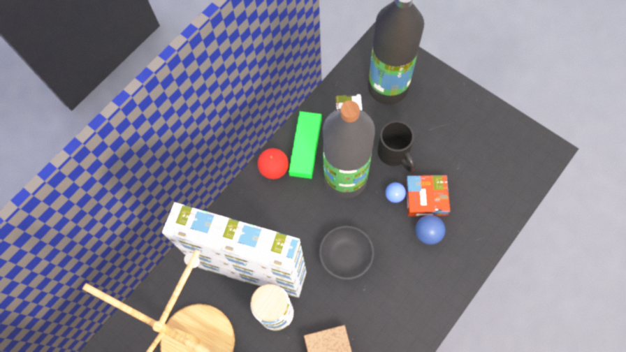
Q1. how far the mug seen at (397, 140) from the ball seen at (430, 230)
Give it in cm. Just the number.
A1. 21.9

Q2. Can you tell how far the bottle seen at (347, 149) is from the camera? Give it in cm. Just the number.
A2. 96.3

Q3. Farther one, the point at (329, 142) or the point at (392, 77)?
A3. point at (392, 77)

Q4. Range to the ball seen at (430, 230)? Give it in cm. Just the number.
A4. 110.2

